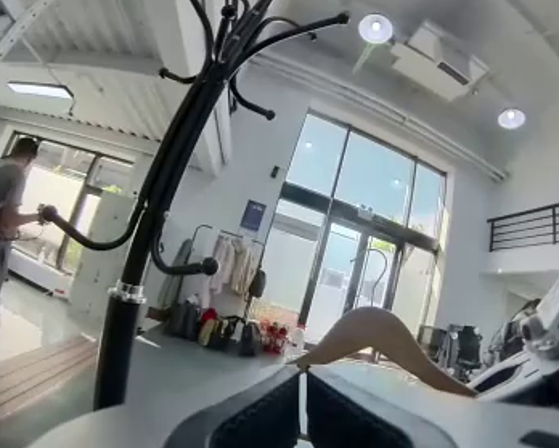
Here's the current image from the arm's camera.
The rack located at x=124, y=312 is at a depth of 1.0 ft.
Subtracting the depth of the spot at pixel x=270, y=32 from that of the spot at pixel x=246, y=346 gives -2.2 ft.
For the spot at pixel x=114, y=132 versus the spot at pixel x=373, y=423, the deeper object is the spot at pixel x=114, y=132.
